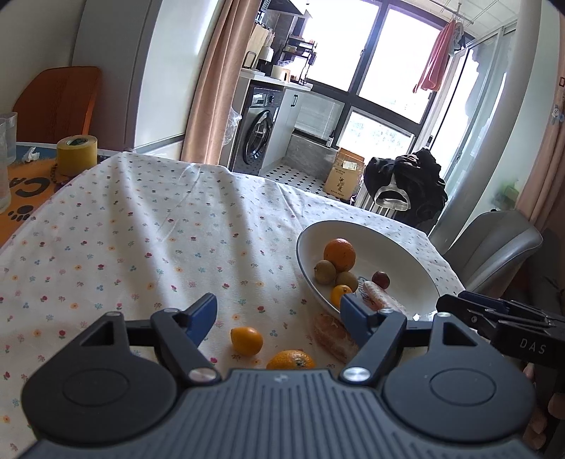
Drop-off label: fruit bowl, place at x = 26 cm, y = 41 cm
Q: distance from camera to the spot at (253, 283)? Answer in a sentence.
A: Seen from the camera, the spot at (253, 283) lies at a depth of 27.1 cm.
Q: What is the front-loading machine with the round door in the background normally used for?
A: Washing clothes
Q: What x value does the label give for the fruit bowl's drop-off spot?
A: The label gives an x value of 26 cm.
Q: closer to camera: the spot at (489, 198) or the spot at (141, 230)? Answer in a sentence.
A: Of the spot at (489, 198) and the spot at (141, 230), the one in front from the camera's view is the spot at (141, 230).
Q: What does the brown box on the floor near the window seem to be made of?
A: Cardboard
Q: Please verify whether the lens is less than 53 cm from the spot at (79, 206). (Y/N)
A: Y
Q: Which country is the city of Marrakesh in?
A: Marrakesh is in Morocco.
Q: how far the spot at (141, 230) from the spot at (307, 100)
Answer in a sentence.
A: As the crow flies, the spot at (141, 230) to the spot at (307, 100) is 275.3 cm.
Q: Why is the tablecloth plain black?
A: The tablecloth isn't plain black; it is white with small coloured spots.
